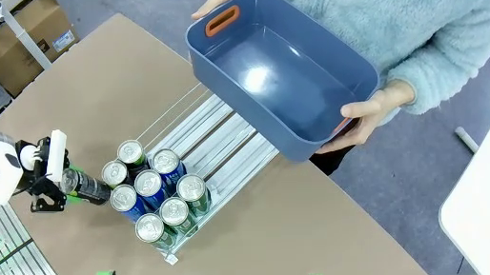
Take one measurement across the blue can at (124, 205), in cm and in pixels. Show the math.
Real size ≈ 4.8 cm
Edges: (117, 211), (137, 195)
Apparent size = √((137 − 117)² + (211 − 195)²) = 26 px
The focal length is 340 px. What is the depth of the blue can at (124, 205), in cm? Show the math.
Depth = focal length × real size ÷ apparent size = 340 × 4.8 ÷ 26 = 62.8 cm
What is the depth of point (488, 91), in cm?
169.6
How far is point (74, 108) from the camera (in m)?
0.861
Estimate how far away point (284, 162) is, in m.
0.753
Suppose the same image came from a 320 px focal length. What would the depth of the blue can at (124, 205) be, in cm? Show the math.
Depth = focal length × real size ÷ apparent size = 320 × 4.8 ÷ 26 = 59.1 cm
